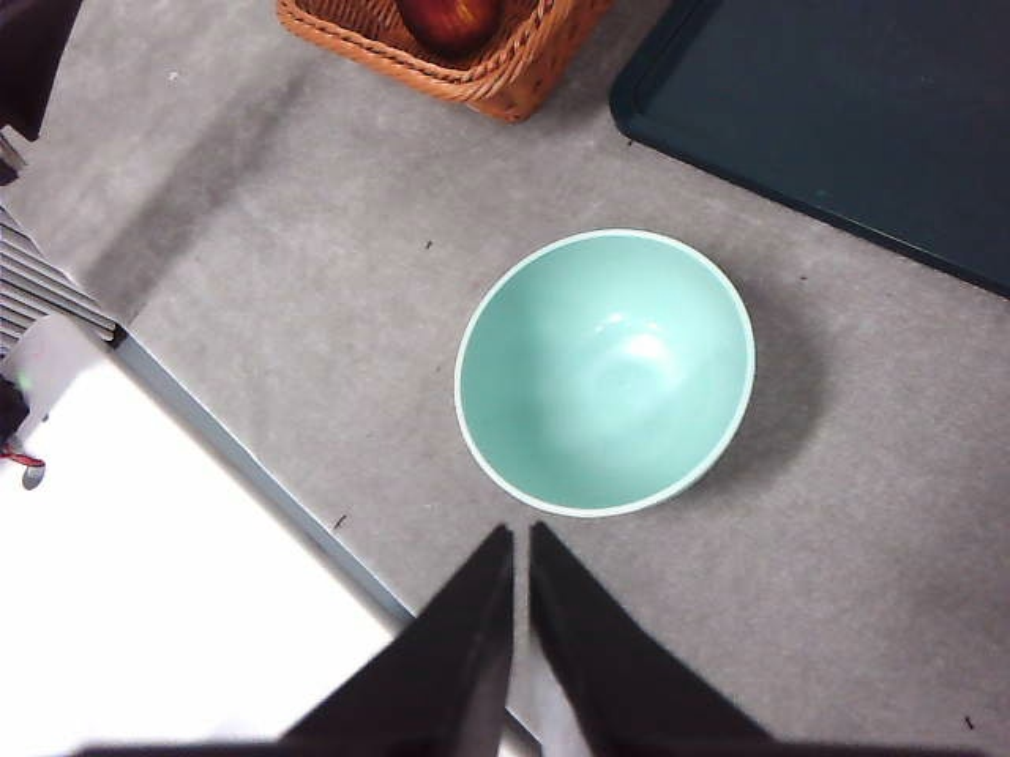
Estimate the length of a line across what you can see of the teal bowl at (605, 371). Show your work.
Physical span ≈ 11.5 cm
Edges: (457, 402), (754, 343)
Span in pixels = √((754 - 457)² + (402 - 343)²) = 303 px
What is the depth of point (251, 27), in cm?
52.8
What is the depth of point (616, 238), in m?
0.29
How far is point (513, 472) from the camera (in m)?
0.28
